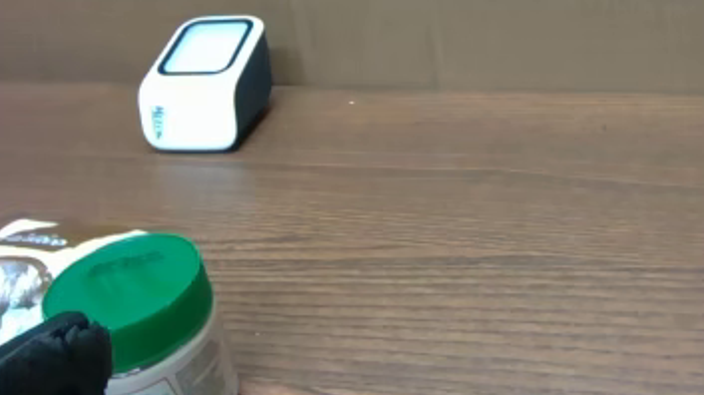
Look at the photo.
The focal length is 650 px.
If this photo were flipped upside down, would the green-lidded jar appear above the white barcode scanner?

yes

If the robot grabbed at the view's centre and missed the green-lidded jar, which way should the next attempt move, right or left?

left

